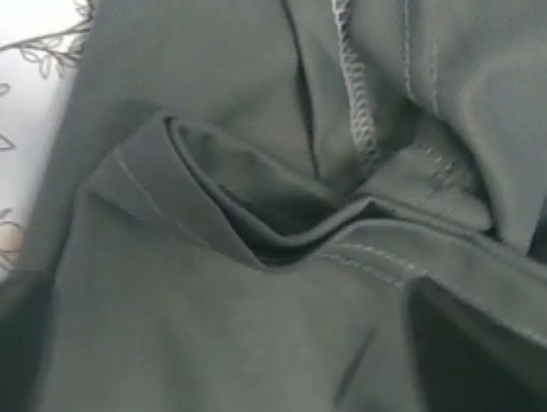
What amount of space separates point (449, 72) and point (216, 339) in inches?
3.62

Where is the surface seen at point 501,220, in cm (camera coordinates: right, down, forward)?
(5.8, 0.4, 19.8)

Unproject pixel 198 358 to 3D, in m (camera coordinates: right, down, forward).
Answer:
(-0.020, 0.041, 0.206)

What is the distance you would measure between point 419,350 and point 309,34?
0.09 metres

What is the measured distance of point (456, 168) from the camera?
0.650 feet

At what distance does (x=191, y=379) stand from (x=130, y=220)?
0.163 feet

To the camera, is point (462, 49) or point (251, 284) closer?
point (462, 49)

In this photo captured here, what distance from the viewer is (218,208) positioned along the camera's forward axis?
6.44 inches

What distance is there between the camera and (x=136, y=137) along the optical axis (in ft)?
0.56

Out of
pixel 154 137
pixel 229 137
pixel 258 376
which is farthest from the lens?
pixel 258 376

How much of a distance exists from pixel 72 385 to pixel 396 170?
0.329 ft

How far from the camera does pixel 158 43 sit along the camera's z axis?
0.586ft

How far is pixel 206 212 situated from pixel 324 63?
5.7 centimetres

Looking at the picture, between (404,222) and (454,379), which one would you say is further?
(404,222)

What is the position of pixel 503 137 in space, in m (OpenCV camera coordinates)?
(0.055, -0.017, 0.186)

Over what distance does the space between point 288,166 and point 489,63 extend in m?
0.06

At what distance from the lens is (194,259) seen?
0.20 meters

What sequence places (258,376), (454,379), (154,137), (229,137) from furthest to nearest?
(258,376)
(229,137)
(154,137)
(454,379)

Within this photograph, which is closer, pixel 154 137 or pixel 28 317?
pixel 28 317

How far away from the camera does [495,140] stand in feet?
0.61

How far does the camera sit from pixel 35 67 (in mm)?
168

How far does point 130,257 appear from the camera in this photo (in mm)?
190

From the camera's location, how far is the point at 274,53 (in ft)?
0.63
